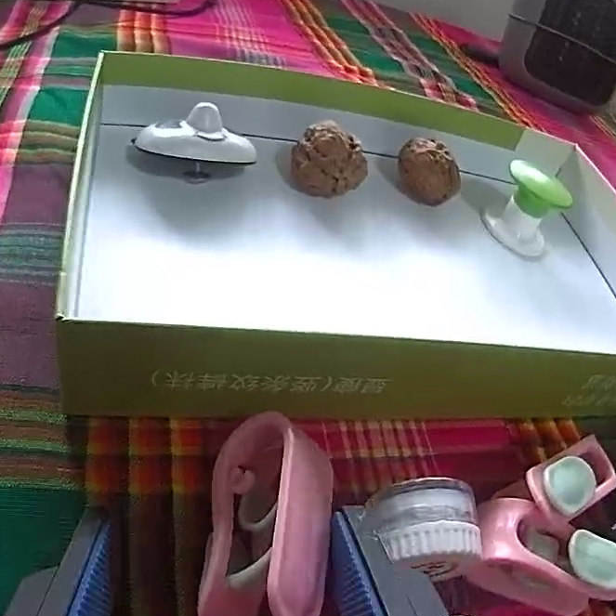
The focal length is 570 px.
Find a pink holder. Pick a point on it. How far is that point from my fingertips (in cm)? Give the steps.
Where the fingertips would meet: pixel (221, 525), depth ~ 13.1 cm
Pink holder: pixel (297, 484), depth ~ 11.7 cm
Ahead = object depth - fingertip depth = 11.7 - 13.1 = -1.4 cm
Right of the fingertips ~ 1.6 cm
Down from the fingertips ~ -1.2 cm
Distance = sqrt(ahead**2 + right**2 + down**2) = sqrt((-1.4)**2 + 1.6**2 + (-1.2)**2) = 2.4 cm
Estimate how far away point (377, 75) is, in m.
0.318
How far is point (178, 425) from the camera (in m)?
0.145
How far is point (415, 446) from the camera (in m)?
0.155
